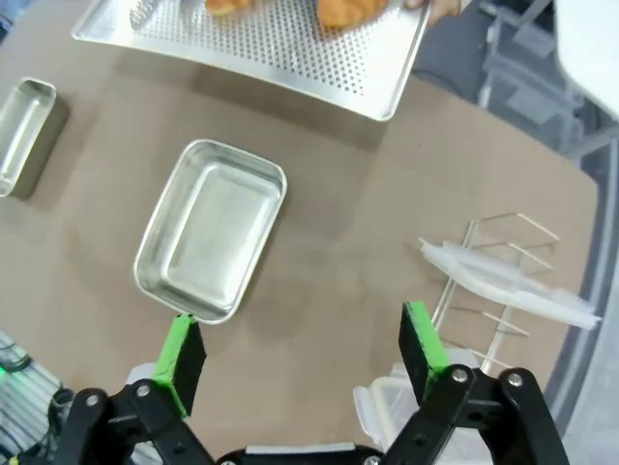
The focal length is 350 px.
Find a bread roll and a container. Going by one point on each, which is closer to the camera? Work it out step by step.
Bread roll: at (336, 14), depth: about 30.6 cm
Container: at (211, 222), depth: about 41.9 cm
Compare the depths: 30.6 < 41.9
Closer to the camera: bread roll
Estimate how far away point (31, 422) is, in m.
0.52
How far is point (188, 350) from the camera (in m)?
0.12
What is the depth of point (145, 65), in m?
0.45
